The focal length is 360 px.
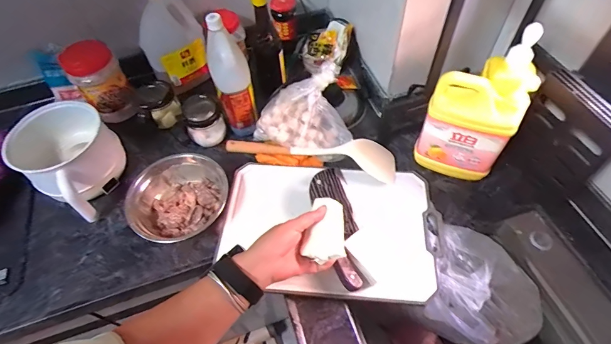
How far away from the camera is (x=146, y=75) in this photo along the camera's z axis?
0.856 m

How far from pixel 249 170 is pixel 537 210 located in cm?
55.2

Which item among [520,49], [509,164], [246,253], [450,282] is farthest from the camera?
[509,164]

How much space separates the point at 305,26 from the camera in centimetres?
90.0

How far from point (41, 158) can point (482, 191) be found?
85.7 cm

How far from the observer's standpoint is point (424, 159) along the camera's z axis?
698 mm

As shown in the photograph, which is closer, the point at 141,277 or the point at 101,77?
the point at 141,277

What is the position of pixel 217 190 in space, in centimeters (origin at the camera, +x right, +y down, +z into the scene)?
(-16.9, 3.5, 68.3)

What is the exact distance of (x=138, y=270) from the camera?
621mm

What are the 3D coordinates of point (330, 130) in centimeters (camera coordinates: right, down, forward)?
(5.2, -8.5, 72.8)

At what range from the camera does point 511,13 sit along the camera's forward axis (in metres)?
0.689

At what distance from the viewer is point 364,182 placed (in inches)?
27.55

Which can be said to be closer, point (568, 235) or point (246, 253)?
point (246, 253)

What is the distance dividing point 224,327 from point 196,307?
0.134ft

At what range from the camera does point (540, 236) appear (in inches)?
25.43

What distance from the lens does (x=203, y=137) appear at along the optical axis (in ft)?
2.466

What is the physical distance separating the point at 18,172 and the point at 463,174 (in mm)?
785

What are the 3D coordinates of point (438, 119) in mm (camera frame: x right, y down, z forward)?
(229, -90, 615)

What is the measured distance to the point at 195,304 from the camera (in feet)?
1.313

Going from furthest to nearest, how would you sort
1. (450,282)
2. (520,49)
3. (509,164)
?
(509,164), (450,282), (520,49)

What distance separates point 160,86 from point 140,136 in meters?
0.116

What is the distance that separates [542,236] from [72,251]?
848 millimetres

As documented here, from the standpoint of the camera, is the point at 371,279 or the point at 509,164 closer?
the point at 371,279
